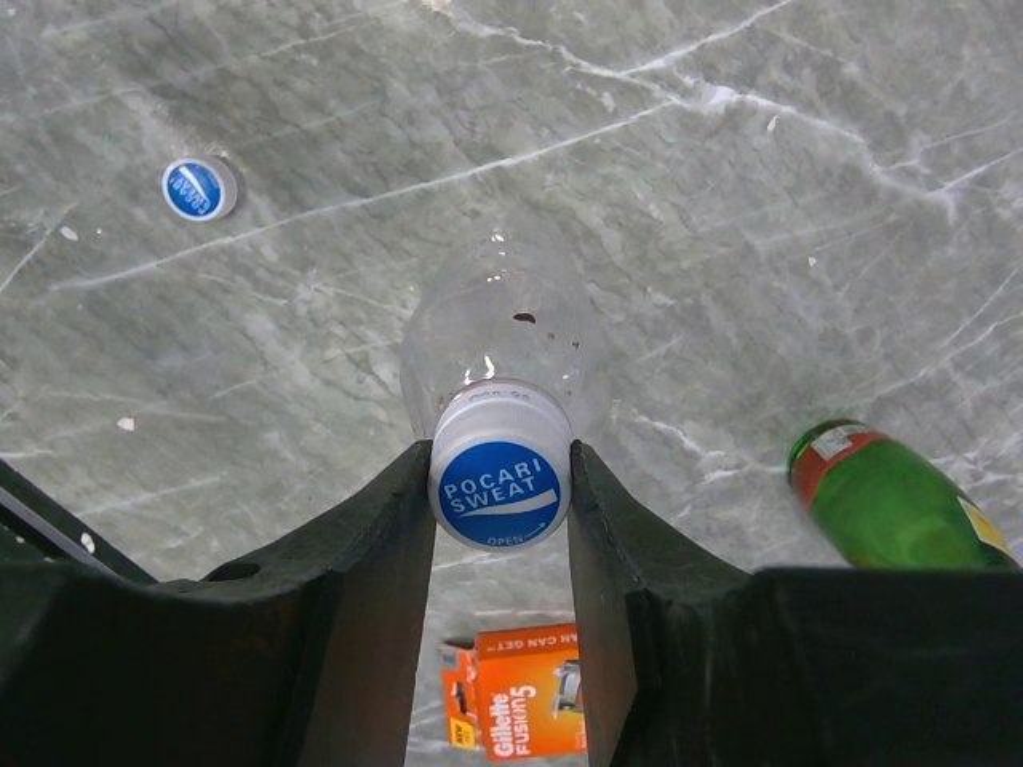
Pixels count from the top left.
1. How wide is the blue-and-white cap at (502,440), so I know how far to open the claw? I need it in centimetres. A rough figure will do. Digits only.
3
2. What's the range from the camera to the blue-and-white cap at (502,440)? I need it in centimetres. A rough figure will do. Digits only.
12
